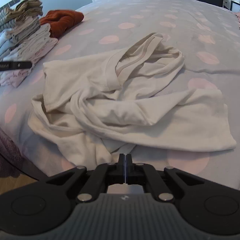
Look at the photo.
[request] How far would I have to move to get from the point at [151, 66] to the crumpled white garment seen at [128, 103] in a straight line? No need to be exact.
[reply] 6 inches
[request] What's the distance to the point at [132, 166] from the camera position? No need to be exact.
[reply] 4 inches
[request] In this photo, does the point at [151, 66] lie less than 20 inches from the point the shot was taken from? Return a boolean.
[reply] true
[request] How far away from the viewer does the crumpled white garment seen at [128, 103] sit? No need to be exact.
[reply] 7 inches
